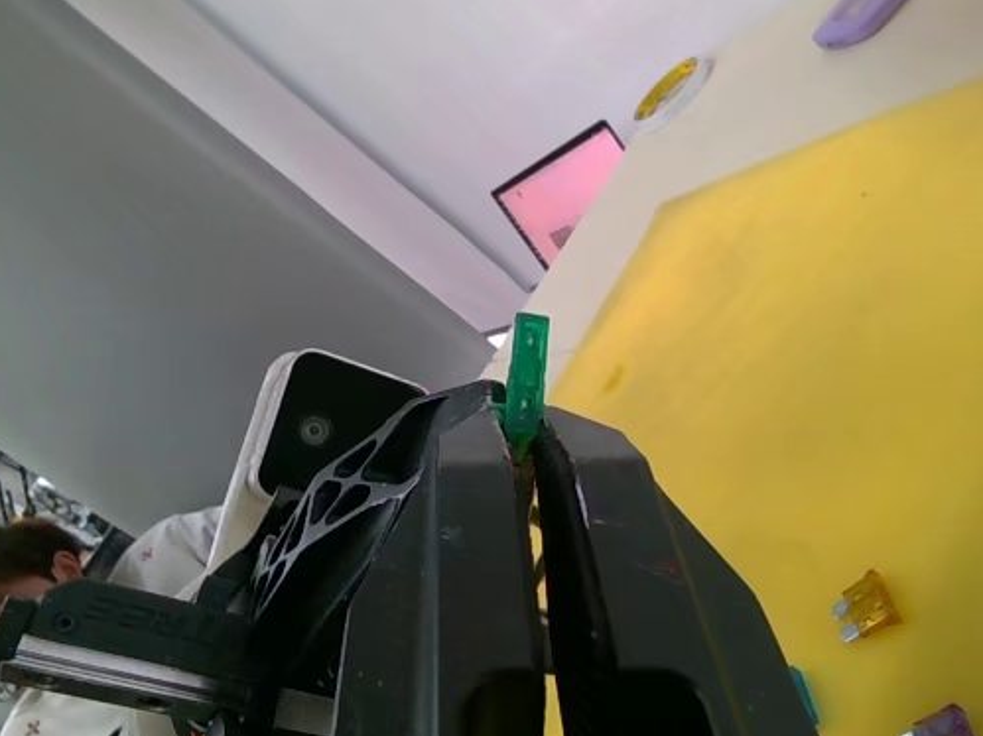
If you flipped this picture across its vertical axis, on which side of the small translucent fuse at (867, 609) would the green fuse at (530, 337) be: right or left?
right
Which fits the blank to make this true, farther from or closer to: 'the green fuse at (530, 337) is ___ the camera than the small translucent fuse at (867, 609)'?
closer to
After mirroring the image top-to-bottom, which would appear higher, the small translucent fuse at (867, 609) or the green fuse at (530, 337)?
the small translucent fuse
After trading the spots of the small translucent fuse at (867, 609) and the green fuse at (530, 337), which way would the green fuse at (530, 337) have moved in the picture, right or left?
right
